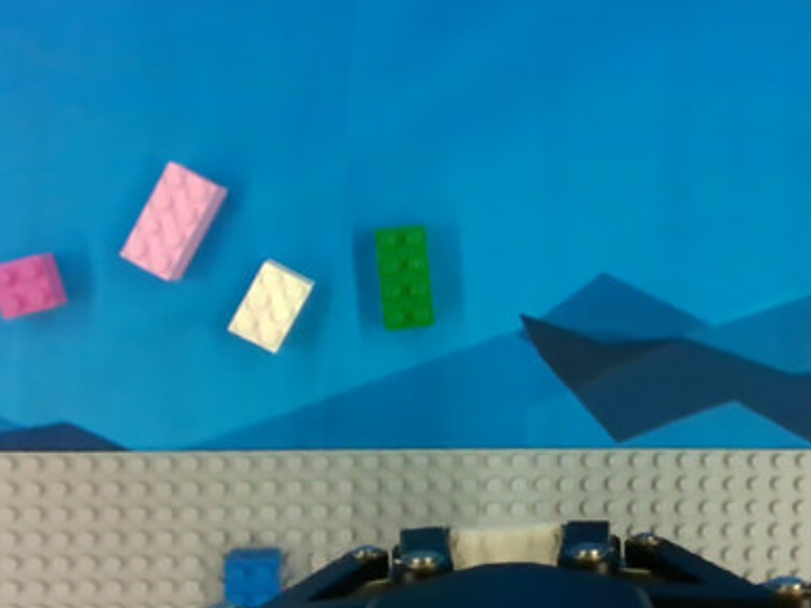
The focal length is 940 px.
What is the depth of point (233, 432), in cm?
30.3
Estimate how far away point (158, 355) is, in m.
0.299
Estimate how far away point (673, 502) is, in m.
0.316
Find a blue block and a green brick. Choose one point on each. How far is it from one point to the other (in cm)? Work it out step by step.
Blue block: at (252, 567), depth ≈ 29.3 cm
Green brick: at (403, 242), depth ≈ 29.2 cm
Gap across the image ≈ 11.1 cm
Depth gap = 29.3 - 29.2 = 0.1 cm
Distance = √(gap across the image² + depth gap²) = √(11.1² + 0.1²) = 11.1 cm
